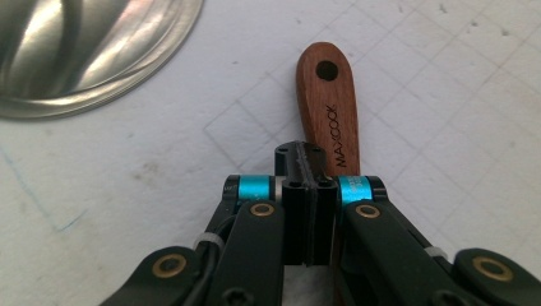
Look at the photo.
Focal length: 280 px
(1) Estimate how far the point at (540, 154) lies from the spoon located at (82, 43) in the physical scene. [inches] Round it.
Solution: Roughly 8 in.
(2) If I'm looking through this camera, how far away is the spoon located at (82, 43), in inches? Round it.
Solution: Roughly 5 in from the viewpoint.
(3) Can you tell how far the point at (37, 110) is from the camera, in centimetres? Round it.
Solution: It's roughly 12 cm from the lens.
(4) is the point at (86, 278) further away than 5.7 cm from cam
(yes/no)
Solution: Yes
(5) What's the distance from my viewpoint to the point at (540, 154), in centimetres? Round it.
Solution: Maybe 11 cm.
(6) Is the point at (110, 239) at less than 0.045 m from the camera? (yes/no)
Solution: No
